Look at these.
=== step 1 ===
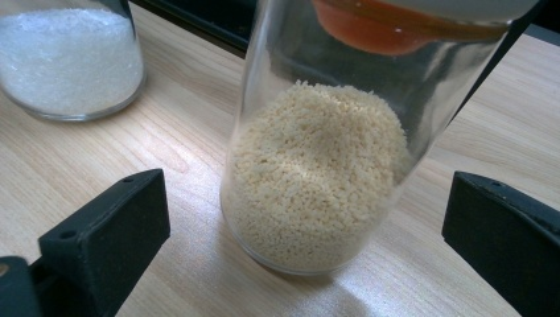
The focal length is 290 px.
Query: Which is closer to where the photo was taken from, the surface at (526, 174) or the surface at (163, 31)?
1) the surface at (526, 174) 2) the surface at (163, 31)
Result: 1
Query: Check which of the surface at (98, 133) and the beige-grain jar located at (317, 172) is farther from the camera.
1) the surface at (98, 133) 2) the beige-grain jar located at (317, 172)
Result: 1
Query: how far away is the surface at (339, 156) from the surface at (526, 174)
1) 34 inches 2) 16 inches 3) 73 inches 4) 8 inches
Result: 4
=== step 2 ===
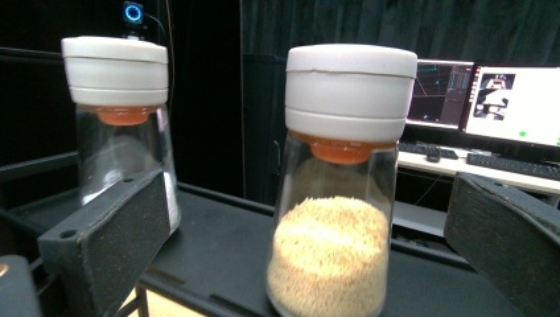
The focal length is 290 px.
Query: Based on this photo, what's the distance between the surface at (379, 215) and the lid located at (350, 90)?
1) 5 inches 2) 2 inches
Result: 2
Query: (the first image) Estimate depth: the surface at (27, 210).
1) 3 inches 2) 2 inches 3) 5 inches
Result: 3
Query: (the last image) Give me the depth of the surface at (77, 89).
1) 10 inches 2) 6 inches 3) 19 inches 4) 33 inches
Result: 2
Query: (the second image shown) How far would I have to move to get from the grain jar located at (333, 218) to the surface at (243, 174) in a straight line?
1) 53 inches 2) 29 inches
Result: 1
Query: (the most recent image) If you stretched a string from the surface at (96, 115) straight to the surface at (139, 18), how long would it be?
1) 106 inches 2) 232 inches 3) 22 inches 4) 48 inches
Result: 4
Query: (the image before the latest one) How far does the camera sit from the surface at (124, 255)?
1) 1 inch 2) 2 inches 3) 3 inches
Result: 3
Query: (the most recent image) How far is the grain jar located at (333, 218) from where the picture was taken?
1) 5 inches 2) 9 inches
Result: 1
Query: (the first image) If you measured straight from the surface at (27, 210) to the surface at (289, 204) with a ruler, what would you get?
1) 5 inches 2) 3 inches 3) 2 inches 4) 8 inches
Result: 1
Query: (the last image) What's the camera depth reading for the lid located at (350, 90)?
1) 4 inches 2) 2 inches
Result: 1
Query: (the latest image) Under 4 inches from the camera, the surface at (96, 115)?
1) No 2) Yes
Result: 1
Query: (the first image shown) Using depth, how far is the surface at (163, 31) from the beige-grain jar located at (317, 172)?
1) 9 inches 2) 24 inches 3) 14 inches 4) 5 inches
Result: 1
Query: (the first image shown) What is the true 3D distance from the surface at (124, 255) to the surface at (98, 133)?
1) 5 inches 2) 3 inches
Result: 1
